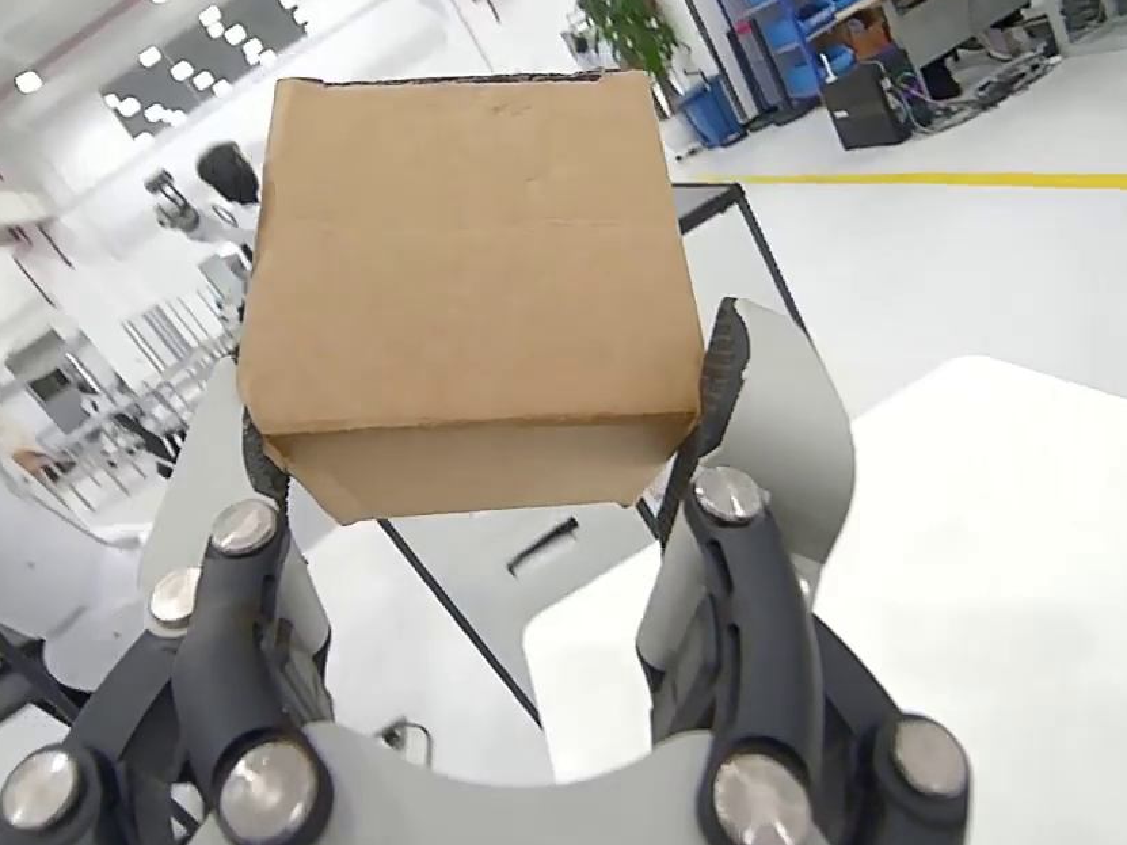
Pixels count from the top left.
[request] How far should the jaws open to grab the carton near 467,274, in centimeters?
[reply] 8 centimeters, roughly.
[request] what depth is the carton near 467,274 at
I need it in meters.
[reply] Somewhere near 0.12 meters.
